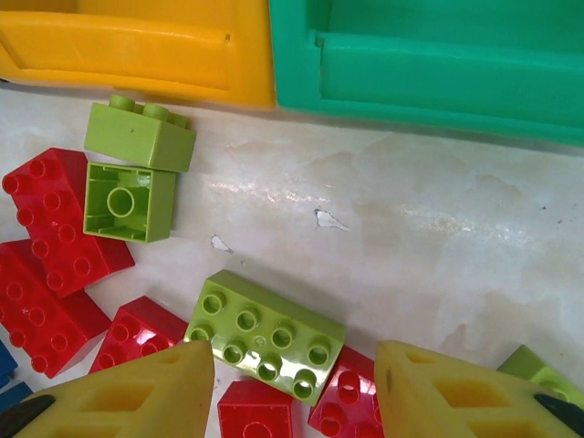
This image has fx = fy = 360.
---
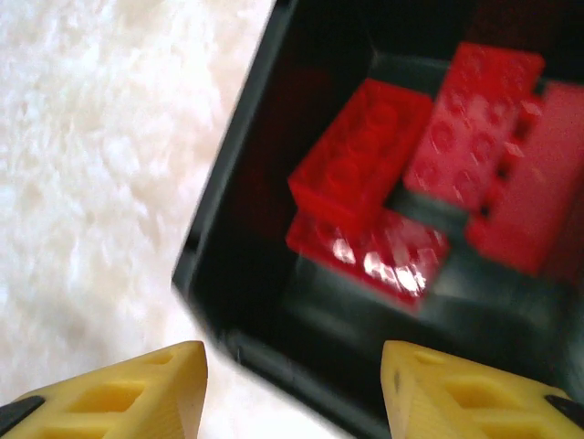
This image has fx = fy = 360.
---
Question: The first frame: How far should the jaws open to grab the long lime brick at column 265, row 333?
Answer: around 1.4 inches

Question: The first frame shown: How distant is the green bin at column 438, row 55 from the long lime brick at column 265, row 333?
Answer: around 4.7 inches

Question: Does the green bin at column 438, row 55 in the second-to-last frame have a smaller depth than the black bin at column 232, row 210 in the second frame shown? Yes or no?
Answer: yes

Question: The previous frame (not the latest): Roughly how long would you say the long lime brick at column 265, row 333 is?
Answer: around 2.4 inches

